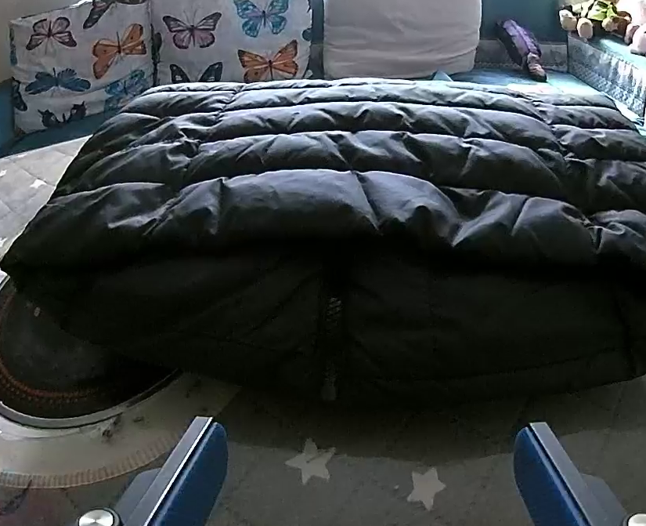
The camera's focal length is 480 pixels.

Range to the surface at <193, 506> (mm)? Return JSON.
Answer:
{"estimate_mm": 101}
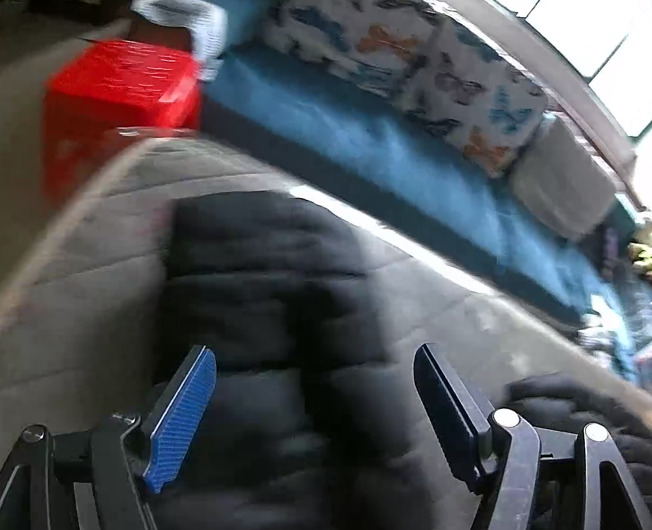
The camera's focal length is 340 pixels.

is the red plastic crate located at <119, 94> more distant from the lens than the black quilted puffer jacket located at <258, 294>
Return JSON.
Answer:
{"estimate": true}
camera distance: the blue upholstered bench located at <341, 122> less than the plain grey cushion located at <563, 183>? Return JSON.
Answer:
{"estimate": true}
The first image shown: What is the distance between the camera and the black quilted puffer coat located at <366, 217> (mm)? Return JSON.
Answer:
{"estimate_mm": 234}
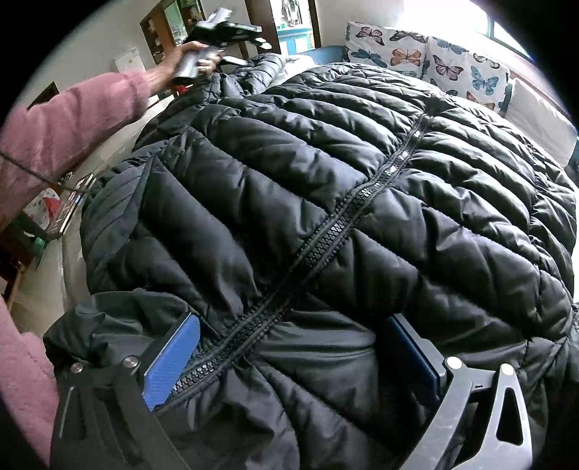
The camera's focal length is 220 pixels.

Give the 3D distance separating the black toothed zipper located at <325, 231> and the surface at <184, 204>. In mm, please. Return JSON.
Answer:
{"estimate_mm": 98}
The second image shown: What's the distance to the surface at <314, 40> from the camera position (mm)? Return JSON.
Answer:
{"estimate_mm": 1126}
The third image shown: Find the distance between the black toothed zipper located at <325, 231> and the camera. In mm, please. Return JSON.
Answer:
{"estimate_mm": 123}
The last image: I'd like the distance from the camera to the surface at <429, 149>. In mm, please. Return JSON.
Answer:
{"estimate_mm": 155}
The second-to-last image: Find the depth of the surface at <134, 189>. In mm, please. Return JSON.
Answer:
{"estimate_mm": 192}
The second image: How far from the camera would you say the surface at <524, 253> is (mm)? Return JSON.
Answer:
{"estimate_mm": 1172}
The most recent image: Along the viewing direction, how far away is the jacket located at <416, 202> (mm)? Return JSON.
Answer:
{"estimate_mm": 122}
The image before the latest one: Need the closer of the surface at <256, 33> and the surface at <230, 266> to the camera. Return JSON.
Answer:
{"estimate": "surface at <230, 266>"}
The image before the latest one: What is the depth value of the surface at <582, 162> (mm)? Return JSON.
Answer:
{"estimate_mm": 1290}
